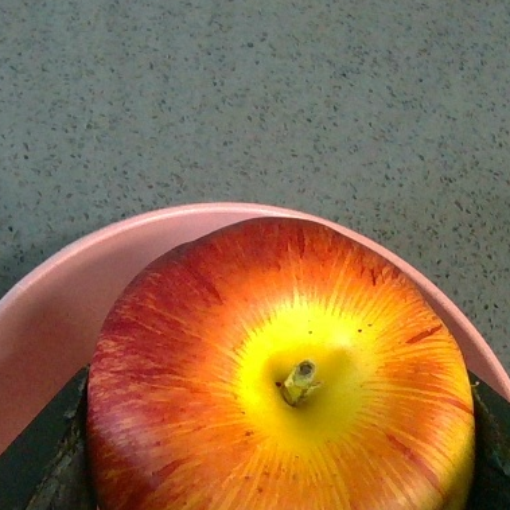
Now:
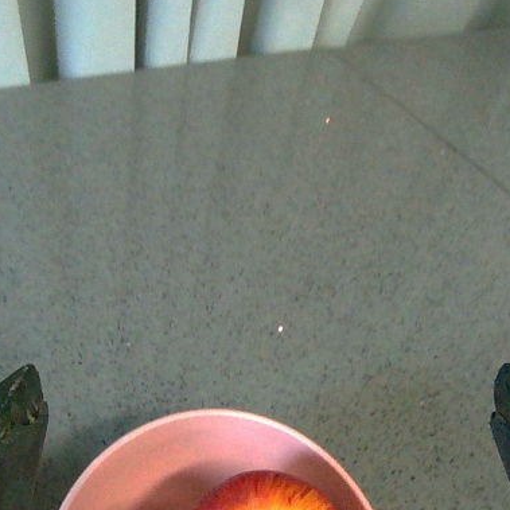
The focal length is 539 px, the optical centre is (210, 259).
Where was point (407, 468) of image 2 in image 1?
[505, 302]
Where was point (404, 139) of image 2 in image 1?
out of view
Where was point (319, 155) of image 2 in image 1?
out of view
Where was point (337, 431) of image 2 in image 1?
[406, 251]
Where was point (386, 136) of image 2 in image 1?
out of view
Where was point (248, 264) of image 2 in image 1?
[273, 26]
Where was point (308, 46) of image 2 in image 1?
out of view
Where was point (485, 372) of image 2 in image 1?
out of view
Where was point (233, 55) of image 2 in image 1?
out of view
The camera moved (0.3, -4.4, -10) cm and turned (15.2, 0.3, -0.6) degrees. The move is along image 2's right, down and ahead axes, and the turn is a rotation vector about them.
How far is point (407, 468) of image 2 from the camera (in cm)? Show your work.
Same point in image 1: (505, 302)
Lens distortion: small
Corrected for the turn = (505, 302) rotated by (-15.2, -0.3, 0.6) degrees = (518, 456)
Parallax in x = 518 - 407 = 111 px
Pixels from centre = 518 - 210 = 308 px
Depth = (focal length * move right - pixels from centre * move ahead) / parallax = (539 * 0.3 - 308 * (-10)) / 111 = (161.7 - (-3080)) / 111 = 3241.7 / 111 = 29.2 cm
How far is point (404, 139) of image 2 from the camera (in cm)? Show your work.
Same point in image 1: out of view, so can't triangulate
Depth by eye: about 54.0 cm
